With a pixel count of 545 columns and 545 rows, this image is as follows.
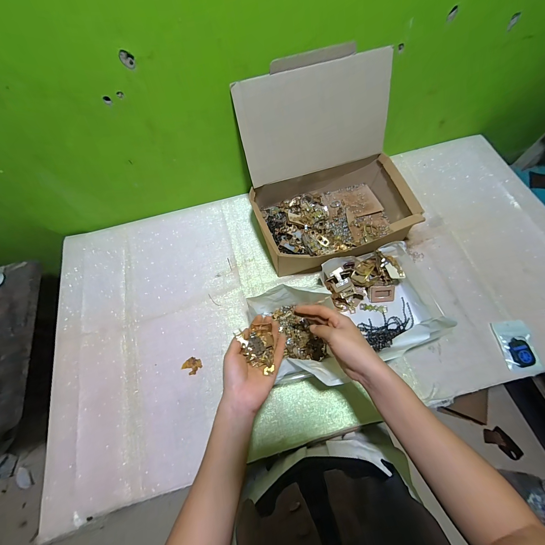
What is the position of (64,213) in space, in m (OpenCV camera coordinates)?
(-0.497, -0.141, 0.591)

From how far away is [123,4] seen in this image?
0.332 metres

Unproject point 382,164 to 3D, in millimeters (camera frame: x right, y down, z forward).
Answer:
(262, -257, 587)

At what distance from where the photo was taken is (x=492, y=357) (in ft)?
1.597

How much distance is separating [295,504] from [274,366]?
0.494 ft

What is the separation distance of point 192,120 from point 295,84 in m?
0.205

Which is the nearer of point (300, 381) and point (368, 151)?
point (300, 381)

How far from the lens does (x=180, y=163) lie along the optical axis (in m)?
0.560

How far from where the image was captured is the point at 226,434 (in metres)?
0.311

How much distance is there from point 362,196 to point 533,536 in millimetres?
609

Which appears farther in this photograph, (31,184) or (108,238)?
(108,238)

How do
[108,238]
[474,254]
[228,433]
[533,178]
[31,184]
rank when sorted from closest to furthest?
[228,433] → [31,184] → [474,254] → [108,238] → [533,178]

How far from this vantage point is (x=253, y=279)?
1.930 ft

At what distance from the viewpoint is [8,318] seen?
577 millimetres

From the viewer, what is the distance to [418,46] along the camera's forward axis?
476mm

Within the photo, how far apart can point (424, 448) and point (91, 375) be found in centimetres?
58.5

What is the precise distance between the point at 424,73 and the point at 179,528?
0.866 m

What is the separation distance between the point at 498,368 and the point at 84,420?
807 millimetres

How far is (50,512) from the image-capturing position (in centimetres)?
42.4

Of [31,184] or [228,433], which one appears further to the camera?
[31,184]

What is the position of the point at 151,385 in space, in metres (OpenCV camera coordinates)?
(-0.246, 0.230, 0.504)

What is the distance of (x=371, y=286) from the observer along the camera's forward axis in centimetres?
54.1

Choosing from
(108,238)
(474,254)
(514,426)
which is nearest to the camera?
(474,254)
